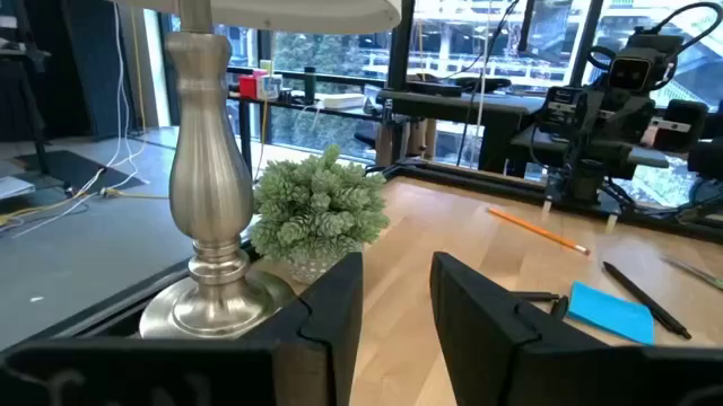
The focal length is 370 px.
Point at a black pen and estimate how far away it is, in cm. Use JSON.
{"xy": [671, 325], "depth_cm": 37.6}
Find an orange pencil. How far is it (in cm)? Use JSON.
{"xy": [560, 240], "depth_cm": 55.9}
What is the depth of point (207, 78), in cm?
23.3
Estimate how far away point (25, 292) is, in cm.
166.8
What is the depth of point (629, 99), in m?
0.507
